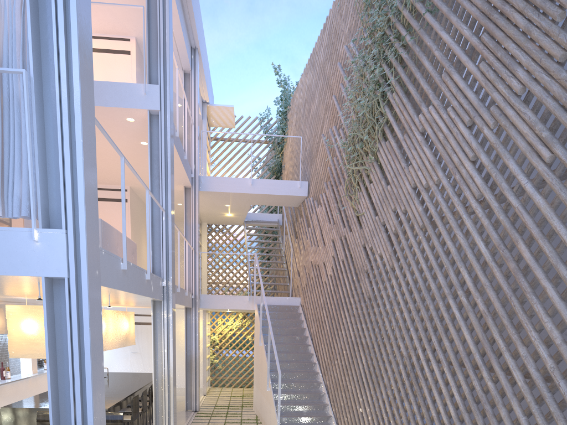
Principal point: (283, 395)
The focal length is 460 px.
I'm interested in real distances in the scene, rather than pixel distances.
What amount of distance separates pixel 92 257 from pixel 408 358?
1.84 metres

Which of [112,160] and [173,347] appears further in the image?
[112,160]

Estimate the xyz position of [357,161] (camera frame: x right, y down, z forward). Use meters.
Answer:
(0.58, -1.81, 3.52)

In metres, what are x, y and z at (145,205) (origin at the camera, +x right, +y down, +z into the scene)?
(-1.80, -2.48, 5.92)

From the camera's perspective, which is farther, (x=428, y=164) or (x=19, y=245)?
(x=428, y=164)

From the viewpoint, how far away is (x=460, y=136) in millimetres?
2194

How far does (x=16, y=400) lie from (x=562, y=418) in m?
4.91

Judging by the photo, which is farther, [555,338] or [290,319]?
[290,319]

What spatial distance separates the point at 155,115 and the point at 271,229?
11.9 feet

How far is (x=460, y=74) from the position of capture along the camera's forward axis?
87.6 inches

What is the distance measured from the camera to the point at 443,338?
2345 mm

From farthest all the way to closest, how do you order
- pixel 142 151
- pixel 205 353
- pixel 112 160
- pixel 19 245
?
pixel 205 353, pixel 112 160, pixel 142 151, pixel 19 245

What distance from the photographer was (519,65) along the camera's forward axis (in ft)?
5.94

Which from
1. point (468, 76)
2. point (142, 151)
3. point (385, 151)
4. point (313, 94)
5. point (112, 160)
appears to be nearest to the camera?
point (468, 76)

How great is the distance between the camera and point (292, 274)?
6.02 m

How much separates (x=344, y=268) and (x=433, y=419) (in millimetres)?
1881

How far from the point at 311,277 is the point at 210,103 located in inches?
121

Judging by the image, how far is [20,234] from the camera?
159cm

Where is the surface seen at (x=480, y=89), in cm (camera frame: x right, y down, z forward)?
(93, -145, 215)

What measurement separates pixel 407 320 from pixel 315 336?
7.12ft

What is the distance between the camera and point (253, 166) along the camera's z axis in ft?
23.0

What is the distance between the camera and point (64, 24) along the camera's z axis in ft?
4.94

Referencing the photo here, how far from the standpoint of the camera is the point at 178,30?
421cm
